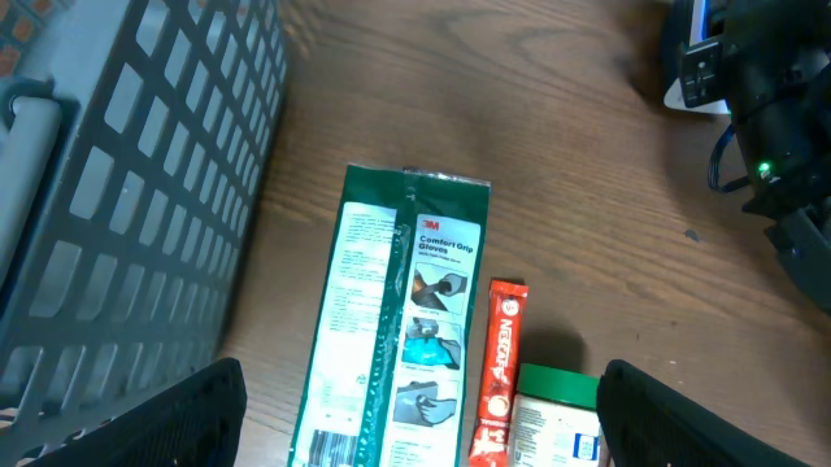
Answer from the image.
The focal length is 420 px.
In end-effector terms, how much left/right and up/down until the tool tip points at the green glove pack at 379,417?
3.1 cm left and 21.1 cm down
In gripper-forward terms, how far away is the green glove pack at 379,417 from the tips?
16.9 cm
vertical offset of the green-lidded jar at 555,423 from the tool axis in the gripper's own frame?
18.2 cm down
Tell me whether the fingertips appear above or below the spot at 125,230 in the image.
below
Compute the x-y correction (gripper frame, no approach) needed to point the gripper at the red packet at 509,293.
8.2 cm right and 14.3 cm down
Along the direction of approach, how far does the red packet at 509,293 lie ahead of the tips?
24.6 cm
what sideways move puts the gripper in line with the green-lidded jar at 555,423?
9.8 cm right
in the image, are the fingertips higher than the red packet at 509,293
no
